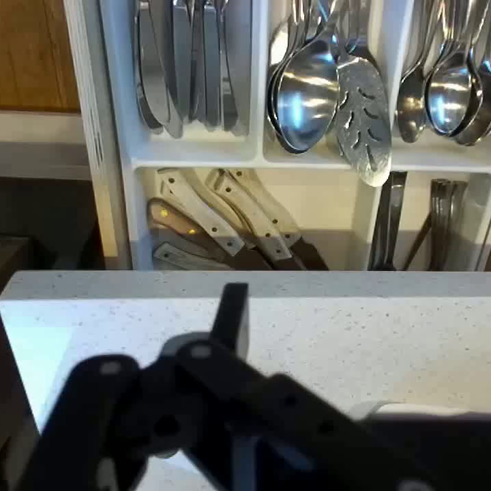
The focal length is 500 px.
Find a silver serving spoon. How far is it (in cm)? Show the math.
Location: (307, 87)
Edges: (277, 80), (338, 80)
Size in pixels = 338 − 277 = 61 px
Physical size ≈ 5.3 cm
Distance = focal length × physical size / size in pixels = 500 × 5.3 / 61 = 43.4 cm
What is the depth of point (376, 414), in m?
0.484
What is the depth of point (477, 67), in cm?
45.1
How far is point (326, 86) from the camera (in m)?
0.436
